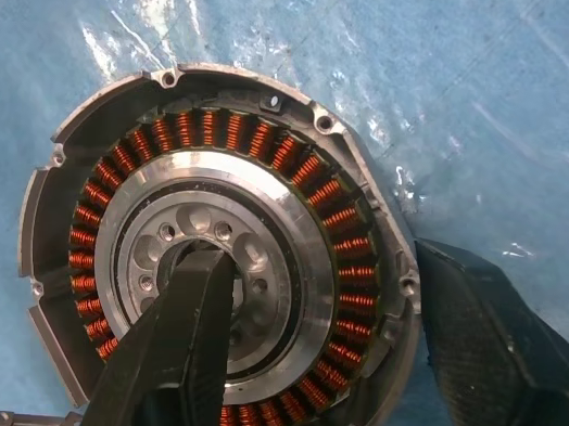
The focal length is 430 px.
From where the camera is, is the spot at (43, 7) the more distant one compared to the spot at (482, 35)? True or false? True.
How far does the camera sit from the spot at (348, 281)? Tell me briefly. The z-distance from the camera to the spot at (348, 281) is 9.7cm.
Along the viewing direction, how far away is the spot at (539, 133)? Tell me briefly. The distance from the camera to the spot at (539, 133) is 10.2cm.
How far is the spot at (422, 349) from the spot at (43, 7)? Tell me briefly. The estimated distance from the spot at (43, 7) to the spot at (422, 349) is 17.1cm.
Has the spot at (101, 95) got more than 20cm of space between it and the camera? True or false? False.
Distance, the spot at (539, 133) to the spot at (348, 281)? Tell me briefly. The spot at (539, 133) and the spot at (348, 281) sit about 5.8cm from each other.
